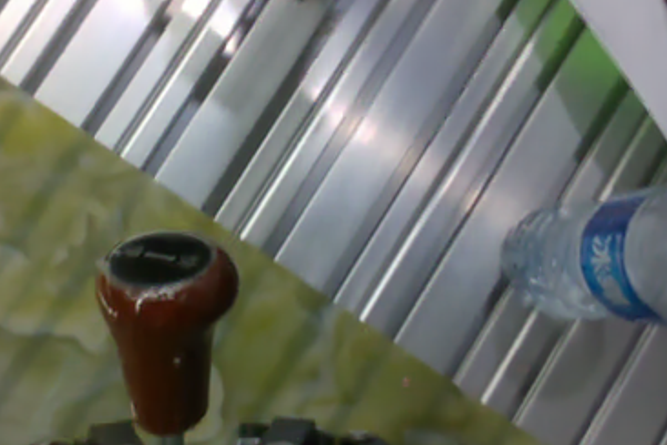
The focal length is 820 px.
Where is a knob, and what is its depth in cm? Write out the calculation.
Pixel: (168, 278)
Endpoints: (104, 316), (210, 344)
Size in pixels = √((210 − 104)² + (344 − 316)²) = 110 px
Physical size ≈ 3.5 cm
Depth = focal length × physical size ÷ size in pixels = 820 × 3.5 ÷ 110 = 26.1 cm
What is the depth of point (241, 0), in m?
0.46
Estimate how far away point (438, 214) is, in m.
0.46
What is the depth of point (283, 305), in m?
0.45
